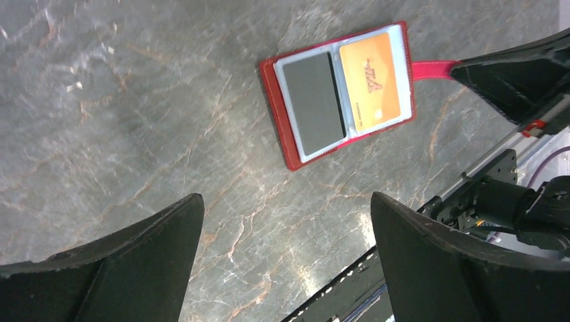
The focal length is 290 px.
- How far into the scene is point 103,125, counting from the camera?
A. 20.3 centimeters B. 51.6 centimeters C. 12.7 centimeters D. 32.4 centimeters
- A.
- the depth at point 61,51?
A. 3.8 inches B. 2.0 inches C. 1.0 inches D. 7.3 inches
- D.
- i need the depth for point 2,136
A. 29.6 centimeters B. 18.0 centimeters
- B.
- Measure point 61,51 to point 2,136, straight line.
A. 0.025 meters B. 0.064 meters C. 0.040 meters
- B.
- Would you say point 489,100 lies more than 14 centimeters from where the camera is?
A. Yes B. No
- A.
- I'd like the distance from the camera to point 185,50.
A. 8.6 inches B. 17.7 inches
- A.
